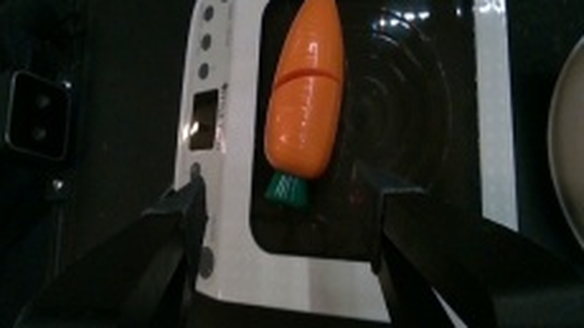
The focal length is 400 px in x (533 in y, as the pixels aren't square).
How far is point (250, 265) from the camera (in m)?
0.22
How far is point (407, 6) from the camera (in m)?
0.22
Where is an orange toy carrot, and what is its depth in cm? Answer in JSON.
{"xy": [308, 87], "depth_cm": 20.0}
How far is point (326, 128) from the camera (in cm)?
20.1
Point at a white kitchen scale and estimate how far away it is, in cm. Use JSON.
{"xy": [427, 90], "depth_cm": 20.9}
